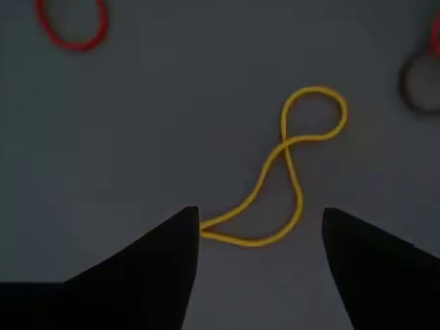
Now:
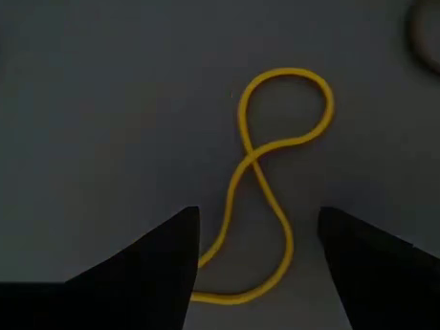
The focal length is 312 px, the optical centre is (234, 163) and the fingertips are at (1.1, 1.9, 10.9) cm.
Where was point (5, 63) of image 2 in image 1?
[112, 41]
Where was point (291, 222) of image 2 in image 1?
[303, 193]
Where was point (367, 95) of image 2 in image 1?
[369, 115]
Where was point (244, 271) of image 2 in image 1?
[263, 223]
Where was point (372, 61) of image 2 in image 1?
[375, 94]
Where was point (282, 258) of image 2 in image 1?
[292, 217]
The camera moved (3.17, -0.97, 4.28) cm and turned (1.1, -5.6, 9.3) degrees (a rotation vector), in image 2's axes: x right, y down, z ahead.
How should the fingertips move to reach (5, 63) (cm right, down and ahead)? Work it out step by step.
Match in image 1: (112, 41)
Lens distortion: small
Corrected for the turn = (112, 41) rotated by (-1.1, 5.6, -9.3) degrees = (130, 70)
Shift in x = 130 - 5 = 125 px
Pixels from centre = 130 - 234 = -104 px
Depth = (focal length · move right - pixels from centre · move ahead) / shift = (312 · 3.17 - (-104) · 4.28) / 125 = (989.04 - (-445.12)) / 125 = 1434.16 / 125 = 11.5 cm
Right of the camera = (x - centre x) · depth / focal length = (5 - 234) · 11.5 / 312 = -8.4 cm
Down from the camera = (y - centre y) · depth / focal length = (63 - 163) · 11.5 / 312 = -3.7 cm
From the fingertips = (right, down, depth) - fingertips = (-8.4, -3.7, 11.5) - (1.1, 1.9, 10.9) = (-9.5, -5.6, 0.6) cm
If I closed now, would that point be between the fingertips? no
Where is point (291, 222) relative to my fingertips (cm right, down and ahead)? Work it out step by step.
Match in image 1: (303, 193)
Lens distortion: small
Corrected for the turn = (303, 193) rotated by (-1.1, 5.6, -9.3) degrees = (340, 186)
Shift in x = 340 - 291 = 49 px
Pixels from centre = 340 - 234 = 106 px
Depth = (focal length · move right - pixels from centre · move ahead) / shift = (312 · 3.17 - 106 · 4.28) / 49 = (989.04 - 453.68) / 49 = 535.36 / 49 = 10.9 cm
Right of the camera = (x - centre x) · depth / focal length = (291 - 234) · 10.9 / 312 = 2.0 cm
Down from the camera = (y - centre y) · depth / focal length = (222 - 163) · 10.9 / 312 = 2.1 cm
From the fingertips = (right, down, depth) - fingertips = (2.0, 2.1, 10.9) - (1.1, 1.9, 10.9) = (0.9, 0.2, 0.0) cm
If I closed now, would that point be between the fingertips? yes
